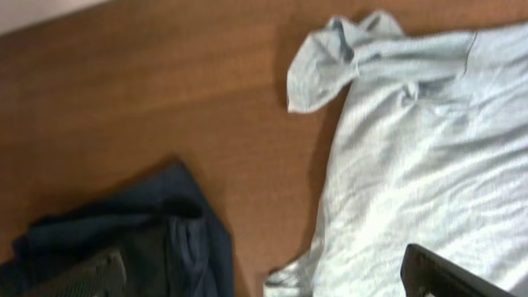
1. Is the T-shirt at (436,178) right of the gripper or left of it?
right
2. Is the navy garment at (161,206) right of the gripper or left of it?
left
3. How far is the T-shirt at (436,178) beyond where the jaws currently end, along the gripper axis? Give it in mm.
about 183 mm
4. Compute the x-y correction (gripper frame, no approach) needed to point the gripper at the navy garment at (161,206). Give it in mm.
left 121 mm / down 123 mm
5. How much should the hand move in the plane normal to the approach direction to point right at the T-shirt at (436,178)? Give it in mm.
right 174 mm / down 73 mm
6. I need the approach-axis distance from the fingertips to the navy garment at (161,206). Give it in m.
about 0.204 m
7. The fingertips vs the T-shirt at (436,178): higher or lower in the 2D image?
lower
